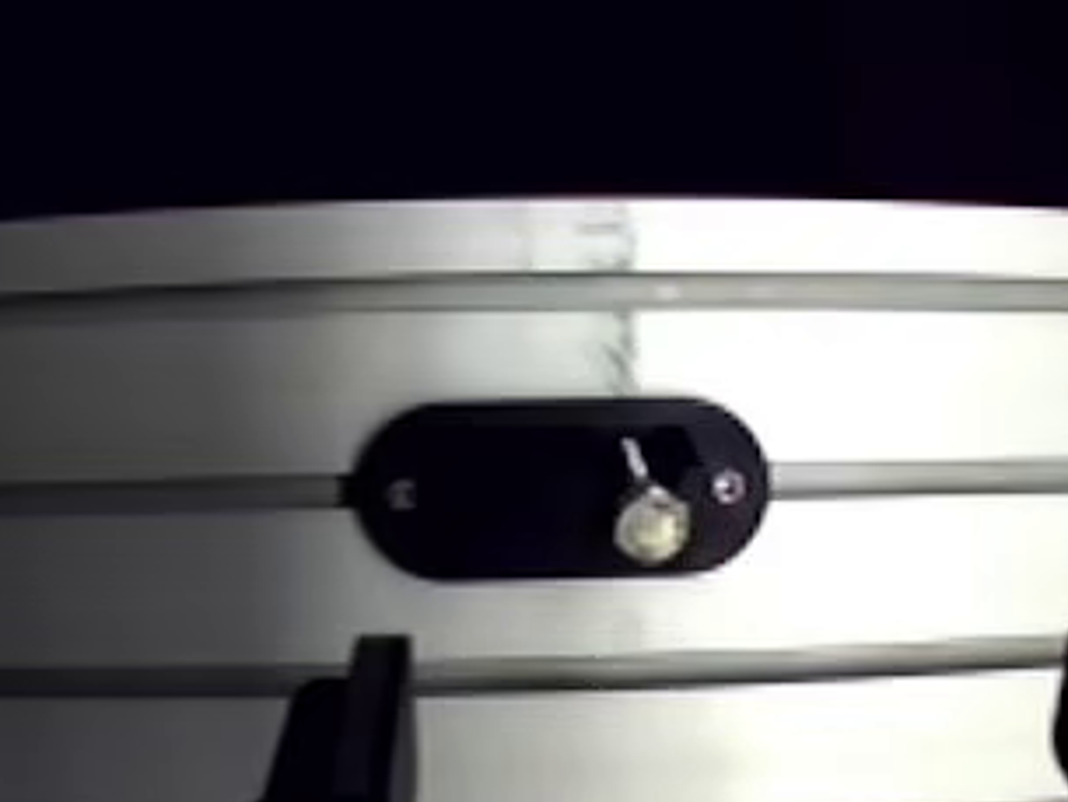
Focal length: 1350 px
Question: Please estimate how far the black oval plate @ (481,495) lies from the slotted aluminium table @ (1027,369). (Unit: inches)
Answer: about 6.0in

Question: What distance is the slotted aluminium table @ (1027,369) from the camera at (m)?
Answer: about 0.348m

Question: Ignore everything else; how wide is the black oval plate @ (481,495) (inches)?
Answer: about 1.8in

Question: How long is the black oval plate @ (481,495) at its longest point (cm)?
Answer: about 10.9cm

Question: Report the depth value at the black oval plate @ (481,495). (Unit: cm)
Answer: about 33.6cm

